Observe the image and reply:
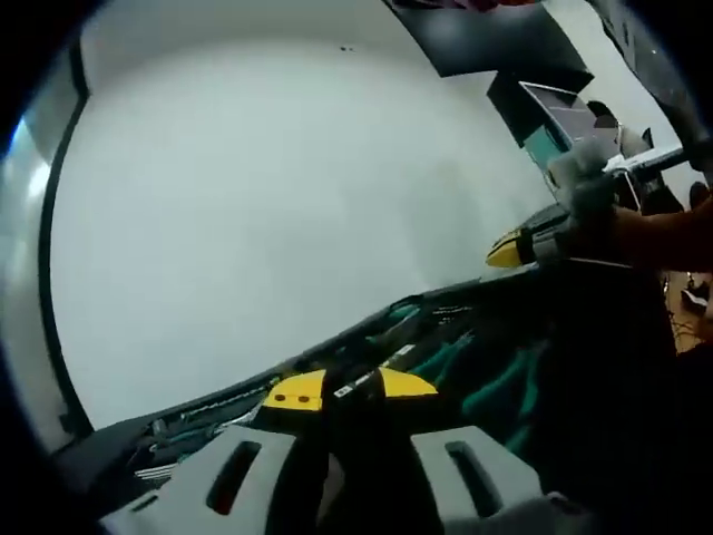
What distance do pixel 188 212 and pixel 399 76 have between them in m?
1.511

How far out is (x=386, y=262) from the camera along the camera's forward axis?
0.794 metres

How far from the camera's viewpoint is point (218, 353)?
19.86 inches

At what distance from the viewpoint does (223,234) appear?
583 mm

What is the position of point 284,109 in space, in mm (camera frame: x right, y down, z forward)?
(-312, -640, 773)

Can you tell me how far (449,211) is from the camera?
1009 mm

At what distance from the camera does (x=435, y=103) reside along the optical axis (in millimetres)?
1261

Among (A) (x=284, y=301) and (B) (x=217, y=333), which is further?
(A) (x=284, y=301)

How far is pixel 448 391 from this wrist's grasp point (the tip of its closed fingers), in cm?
6.8

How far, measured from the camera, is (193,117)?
59.5 centimetres

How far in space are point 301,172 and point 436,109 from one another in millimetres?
1106

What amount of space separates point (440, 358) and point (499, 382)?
0.255ft

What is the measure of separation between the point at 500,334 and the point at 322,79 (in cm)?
128.5

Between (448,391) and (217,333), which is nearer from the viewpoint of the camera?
(448,391)

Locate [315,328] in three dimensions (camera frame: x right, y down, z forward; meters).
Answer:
(-0.127, 0.173, 0.641)

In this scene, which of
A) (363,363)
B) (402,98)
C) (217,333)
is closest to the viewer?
(363,363)

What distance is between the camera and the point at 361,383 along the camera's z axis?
0.205 meters

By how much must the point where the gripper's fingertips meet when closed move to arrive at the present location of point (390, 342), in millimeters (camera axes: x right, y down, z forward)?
(41, 48, 171)

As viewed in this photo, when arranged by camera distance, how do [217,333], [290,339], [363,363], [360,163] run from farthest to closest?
[360,163] > [290,339] > [217,333] > [363,363]

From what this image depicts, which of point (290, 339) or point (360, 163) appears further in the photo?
point (360, 163)

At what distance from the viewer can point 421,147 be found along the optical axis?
1.043 meters

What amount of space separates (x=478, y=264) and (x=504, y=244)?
866 millimetres

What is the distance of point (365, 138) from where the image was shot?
902 millimetres

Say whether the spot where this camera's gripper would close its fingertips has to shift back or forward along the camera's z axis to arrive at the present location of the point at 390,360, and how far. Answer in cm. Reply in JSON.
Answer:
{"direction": "forward", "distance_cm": 10.9}

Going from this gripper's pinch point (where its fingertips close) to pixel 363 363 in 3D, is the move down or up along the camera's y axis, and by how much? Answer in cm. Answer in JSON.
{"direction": "down", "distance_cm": 6.2}

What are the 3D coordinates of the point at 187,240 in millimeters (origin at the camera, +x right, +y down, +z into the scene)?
(-486, -74, 530)

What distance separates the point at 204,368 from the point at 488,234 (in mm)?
1335
